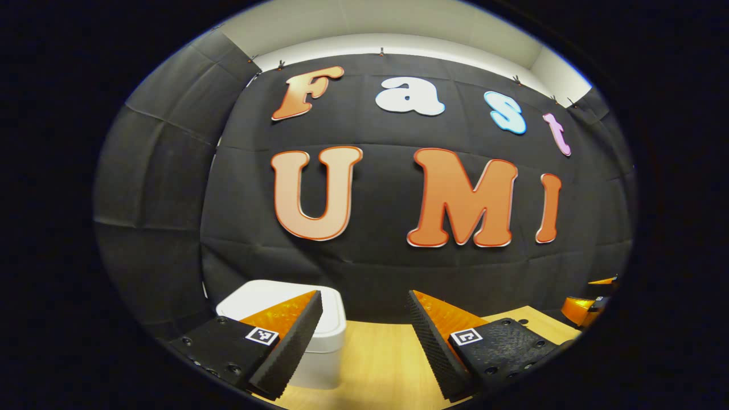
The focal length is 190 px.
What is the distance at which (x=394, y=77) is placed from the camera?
1.896 feet

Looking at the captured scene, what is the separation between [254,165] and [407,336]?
98.6cm

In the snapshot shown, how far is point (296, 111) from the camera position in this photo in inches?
24.66

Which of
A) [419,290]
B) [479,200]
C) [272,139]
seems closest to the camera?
[479,200]

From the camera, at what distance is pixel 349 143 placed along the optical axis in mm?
564

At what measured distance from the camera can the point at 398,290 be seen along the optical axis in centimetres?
55.5

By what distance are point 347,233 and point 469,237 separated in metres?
0.387

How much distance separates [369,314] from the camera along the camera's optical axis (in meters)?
0.602

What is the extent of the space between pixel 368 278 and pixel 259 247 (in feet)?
1.390

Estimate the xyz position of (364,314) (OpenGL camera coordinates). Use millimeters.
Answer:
(-2, -477, -606)

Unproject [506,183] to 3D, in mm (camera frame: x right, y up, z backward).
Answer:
(472, 92, -467)

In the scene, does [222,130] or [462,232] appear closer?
[462,232]

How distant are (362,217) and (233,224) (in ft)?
1.674

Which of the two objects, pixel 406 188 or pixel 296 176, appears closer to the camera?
pixel 406 188

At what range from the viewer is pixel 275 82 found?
0.674 metres

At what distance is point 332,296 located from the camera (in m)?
0.376

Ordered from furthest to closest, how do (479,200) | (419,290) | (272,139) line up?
(272,139)
(419,290)
(479,200)

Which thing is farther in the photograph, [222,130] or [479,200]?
[222,130]

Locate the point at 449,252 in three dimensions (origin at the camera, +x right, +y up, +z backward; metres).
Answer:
(0.267, -0.160, -0.512)

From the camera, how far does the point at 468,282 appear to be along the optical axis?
1.694 feet

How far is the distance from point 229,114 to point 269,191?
0.556 metres

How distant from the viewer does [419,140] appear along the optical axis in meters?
0.524

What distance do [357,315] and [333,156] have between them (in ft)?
2.260
